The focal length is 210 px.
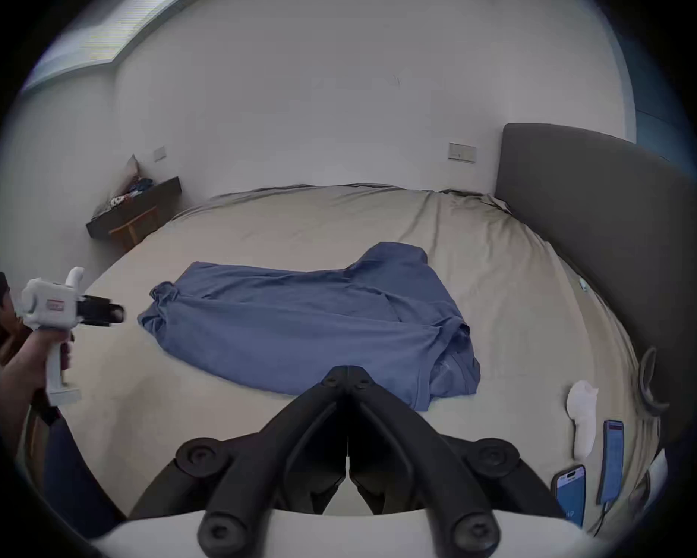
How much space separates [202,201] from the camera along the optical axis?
1.324 metres

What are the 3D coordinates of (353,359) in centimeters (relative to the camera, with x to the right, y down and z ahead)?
(0.7, 11.5, 29.0)

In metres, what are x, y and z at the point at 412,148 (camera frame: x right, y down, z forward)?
(0.359, -0.734, 1.013)

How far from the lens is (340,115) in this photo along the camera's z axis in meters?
0.942

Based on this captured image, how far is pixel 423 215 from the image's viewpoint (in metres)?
0.757

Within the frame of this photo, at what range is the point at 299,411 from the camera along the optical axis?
0.228 feet

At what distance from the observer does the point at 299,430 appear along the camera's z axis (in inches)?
2.34

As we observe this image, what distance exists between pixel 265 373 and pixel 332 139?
1197mm

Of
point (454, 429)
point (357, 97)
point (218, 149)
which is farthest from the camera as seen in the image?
point (218, 149)

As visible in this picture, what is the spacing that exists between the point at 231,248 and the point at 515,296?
779mm

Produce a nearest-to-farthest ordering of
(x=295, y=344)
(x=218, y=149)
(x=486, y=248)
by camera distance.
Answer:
(x=295, y=344) → (x=486, y=248) → (x=218, y=149)

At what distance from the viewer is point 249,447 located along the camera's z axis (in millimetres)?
47

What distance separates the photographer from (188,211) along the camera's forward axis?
3.458 ft

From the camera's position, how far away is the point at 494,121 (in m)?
0.801

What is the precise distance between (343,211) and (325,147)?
57.2cm

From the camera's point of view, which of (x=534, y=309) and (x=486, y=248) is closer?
(x=534, y=309)

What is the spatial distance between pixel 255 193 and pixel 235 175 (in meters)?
0.265

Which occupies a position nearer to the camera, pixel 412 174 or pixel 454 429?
pixel 454 429

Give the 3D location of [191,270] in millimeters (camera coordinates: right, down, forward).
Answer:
(-449, -24, 497)

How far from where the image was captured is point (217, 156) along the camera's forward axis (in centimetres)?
110.9

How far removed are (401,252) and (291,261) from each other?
0.270m

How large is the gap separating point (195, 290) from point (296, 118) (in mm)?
1086

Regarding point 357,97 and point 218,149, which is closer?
point 357,97
